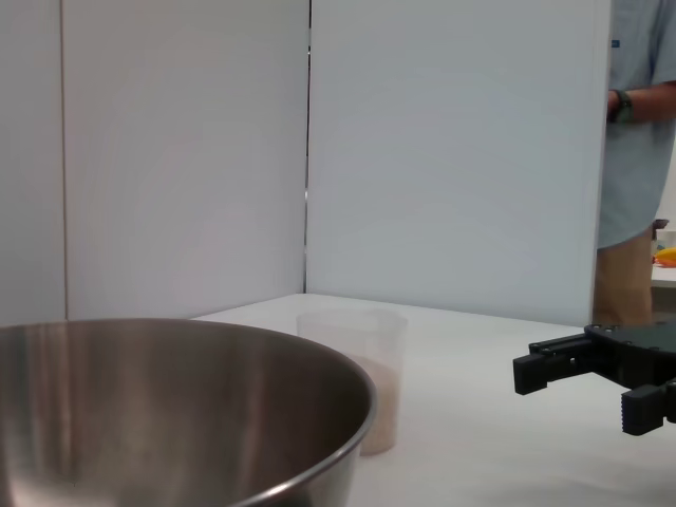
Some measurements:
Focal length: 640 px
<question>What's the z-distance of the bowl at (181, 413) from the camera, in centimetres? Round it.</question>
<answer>Roughly 36 centimetres from the viewpoint.</answer>
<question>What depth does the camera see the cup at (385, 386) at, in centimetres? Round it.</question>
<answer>39 centimetres or so.</answer>
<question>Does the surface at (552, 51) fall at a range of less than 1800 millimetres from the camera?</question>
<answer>Yes</answer>
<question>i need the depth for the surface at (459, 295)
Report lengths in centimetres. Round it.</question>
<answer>Roughly 81 centimetres.</answer>
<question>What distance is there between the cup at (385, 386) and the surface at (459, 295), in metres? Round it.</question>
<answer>About 0.44 metres.</answer>
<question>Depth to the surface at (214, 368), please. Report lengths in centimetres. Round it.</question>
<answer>I'd estimate 37 centimetres.</answer>
